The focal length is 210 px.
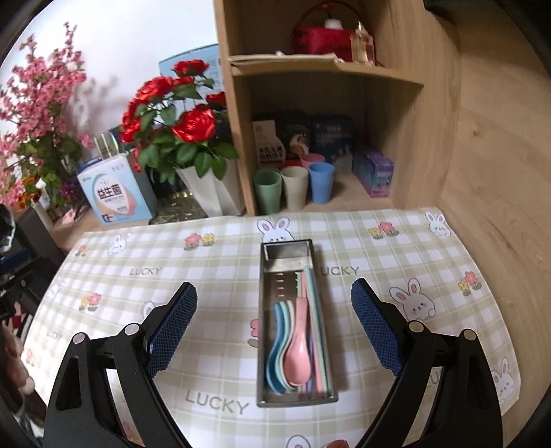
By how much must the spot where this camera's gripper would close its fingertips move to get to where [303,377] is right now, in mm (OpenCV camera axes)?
(39, 155, 96)

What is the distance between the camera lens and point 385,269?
36.8cm

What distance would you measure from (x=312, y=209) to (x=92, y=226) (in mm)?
871

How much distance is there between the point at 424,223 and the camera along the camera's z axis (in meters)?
0.45

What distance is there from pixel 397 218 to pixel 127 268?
0.69m

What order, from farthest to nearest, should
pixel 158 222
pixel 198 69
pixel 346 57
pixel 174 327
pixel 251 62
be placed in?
pixel 158 222, pixel 346 57, pixel 198 69, pixel 251 62, pixel 174 327

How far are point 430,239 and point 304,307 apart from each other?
0.36 meters

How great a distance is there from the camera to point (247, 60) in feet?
0.88

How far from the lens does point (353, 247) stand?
423 millimetres

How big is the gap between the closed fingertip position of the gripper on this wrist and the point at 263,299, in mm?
199

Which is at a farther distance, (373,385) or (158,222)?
(158,222)

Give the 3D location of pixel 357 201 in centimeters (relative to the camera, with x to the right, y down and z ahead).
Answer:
(25.3, -8.1, 59.2)

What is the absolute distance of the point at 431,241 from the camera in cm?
40.4

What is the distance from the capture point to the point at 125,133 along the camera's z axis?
31.5 centimetres

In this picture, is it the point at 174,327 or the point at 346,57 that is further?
the point at 346,57

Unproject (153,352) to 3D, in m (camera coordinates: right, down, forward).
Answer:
(-0.046, 0.048, 0.063)

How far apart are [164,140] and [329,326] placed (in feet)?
1.44

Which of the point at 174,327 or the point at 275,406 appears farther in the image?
the point at 275,406

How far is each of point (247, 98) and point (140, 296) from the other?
1.925 ft

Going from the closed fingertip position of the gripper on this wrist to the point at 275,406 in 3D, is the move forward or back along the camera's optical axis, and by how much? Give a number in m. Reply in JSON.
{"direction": "forward", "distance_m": 0.056}

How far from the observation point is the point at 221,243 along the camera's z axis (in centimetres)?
47.1

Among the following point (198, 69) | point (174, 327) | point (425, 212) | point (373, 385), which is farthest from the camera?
point (425, 212)

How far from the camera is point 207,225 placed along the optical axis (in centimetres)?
51.7

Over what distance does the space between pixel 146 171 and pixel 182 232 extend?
0.990 feet

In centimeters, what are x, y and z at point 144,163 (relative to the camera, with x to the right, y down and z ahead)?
(-24.5, -12.7, 34.4)

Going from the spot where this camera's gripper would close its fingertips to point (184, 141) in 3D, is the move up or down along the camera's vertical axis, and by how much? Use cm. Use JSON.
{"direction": "up", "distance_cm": 20.6}

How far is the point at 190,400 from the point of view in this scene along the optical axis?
215 millimetres
